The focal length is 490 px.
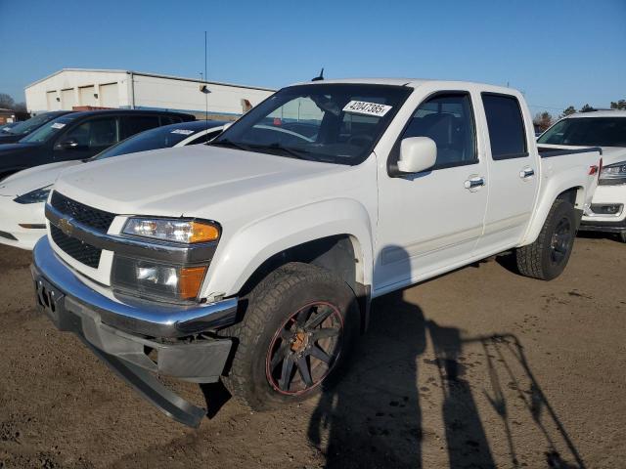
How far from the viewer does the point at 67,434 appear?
2.52m

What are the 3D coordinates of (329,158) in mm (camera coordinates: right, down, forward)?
(100, -471, 3045)

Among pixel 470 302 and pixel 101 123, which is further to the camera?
pixel 101 123

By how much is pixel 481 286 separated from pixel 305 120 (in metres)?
2.57

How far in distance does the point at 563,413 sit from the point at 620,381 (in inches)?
26.8

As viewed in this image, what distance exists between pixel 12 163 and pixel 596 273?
7.10 metres

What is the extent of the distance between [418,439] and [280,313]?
99 cm

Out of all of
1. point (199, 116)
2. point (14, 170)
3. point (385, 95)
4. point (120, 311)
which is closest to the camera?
point (120, 311)

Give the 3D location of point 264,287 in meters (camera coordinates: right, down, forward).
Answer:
(-0.25, 0.27, 2.51)

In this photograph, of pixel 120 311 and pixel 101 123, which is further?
pixel 101 123

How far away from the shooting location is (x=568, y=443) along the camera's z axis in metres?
2.56

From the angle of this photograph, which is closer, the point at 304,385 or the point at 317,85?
the point at 304,385

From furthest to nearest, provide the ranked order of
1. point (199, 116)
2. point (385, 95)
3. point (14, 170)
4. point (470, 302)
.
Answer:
point (199, 116), point (14, 170), point (470, 302), point (385, 95)

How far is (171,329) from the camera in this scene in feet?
7.00

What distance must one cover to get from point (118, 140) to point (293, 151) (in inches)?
190

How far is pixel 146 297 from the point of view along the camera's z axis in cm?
225

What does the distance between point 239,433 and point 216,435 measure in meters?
0.12

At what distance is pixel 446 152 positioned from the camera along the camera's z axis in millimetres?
3535

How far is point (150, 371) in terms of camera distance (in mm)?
2469

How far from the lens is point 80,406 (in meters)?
2.75

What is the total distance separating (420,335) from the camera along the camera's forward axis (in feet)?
12.4

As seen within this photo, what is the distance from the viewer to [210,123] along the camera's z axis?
6219mm

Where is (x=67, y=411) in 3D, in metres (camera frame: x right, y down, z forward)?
(-1.35, 0.98, 2.70)
